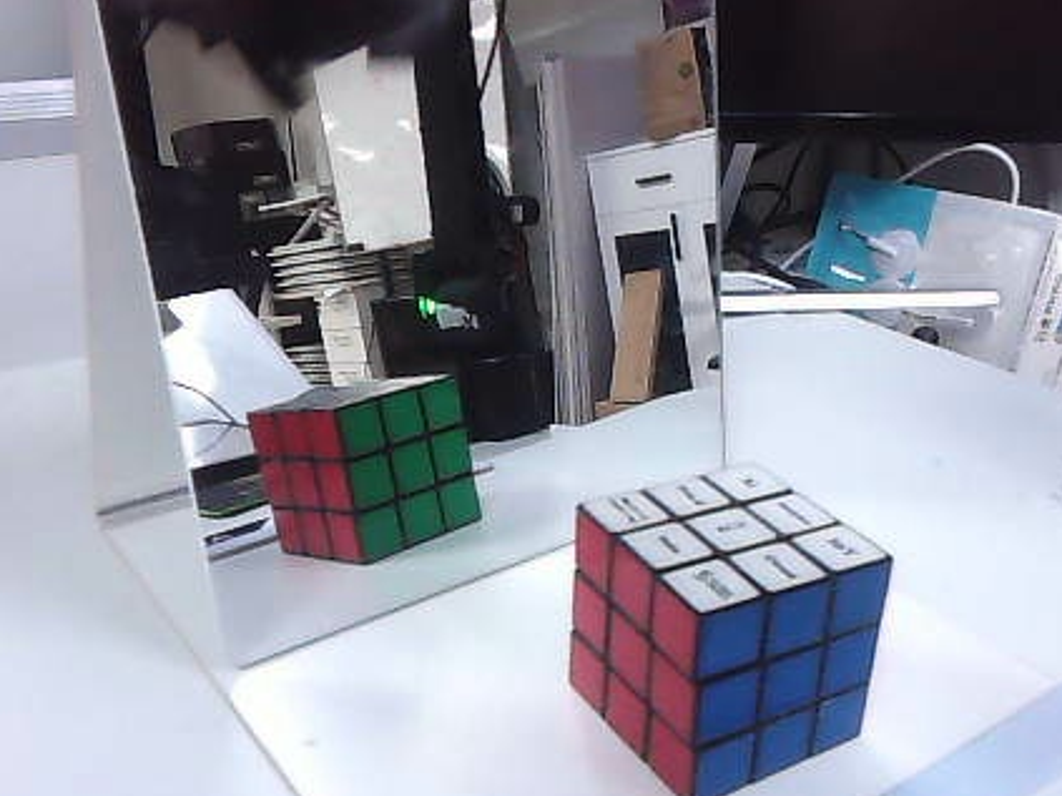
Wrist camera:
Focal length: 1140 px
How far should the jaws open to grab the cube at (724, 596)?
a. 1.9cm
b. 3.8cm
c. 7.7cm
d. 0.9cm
c
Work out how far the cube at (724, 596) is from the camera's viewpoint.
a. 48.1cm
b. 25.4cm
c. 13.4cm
b
